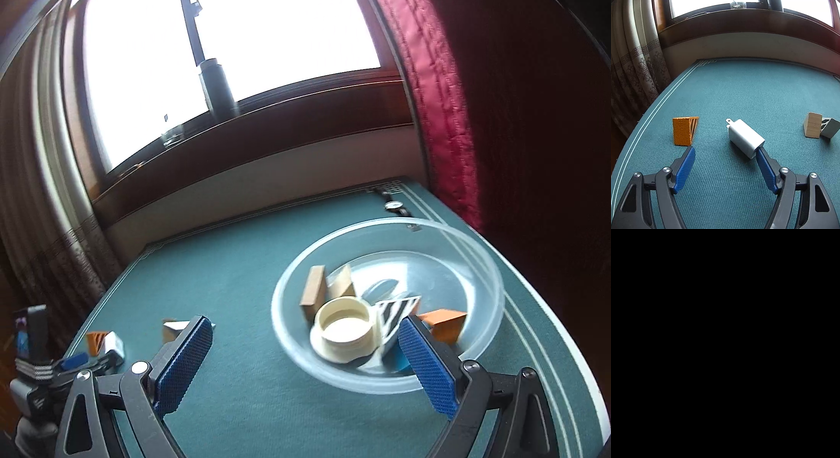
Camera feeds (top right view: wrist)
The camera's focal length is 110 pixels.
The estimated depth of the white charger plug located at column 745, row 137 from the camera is 11.4 cm.
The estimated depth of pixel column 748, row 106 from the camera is 19.4 cm.
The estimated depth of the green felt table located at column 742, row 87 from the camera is 24.0 cm.
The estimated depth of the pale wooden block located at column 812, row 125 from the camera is 12.8 cm.
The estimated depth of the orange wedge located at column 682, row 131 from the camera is 14.6 cm.
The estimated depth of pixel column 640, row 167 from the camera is 12.0 cm.
